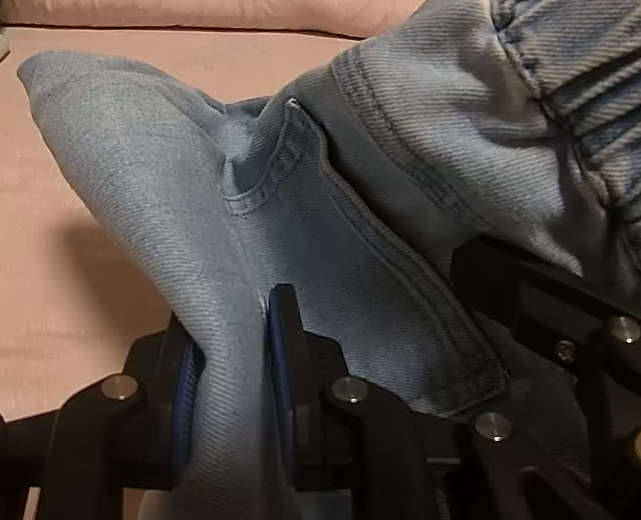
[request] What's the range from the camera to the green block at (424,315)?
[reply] There isn't a green block in this view.
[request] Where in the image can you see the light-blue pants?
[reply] (170,171)
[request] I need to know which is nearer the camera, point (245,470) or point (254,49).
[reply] In the comparison between point (245,470) and point (254,49), the closer to the camera is point (245,470).
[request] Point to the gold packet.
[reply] I can't see the gold packet here.
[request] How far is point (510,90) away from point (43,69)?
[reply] The distance from point (510,90) to point (43,69) is 13.7 cm.
